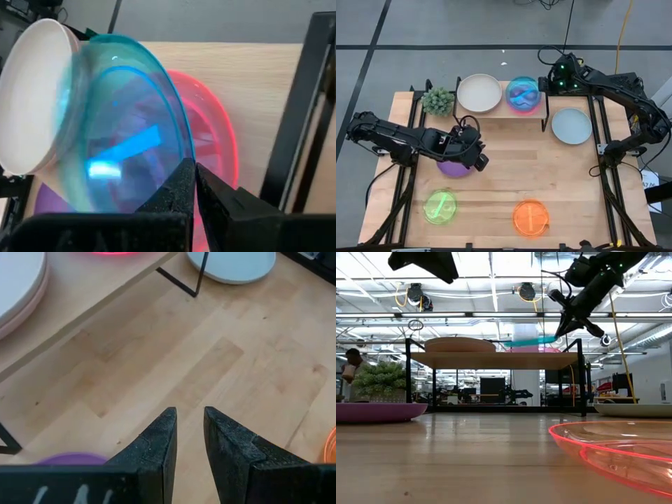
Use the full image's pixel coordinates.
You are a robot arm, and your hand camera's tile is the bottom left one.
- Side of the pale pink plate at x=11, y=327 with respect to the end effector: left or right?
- Left.
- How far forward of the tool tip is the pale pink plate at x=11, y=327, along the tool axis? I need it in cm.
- 9.8 centimetres.
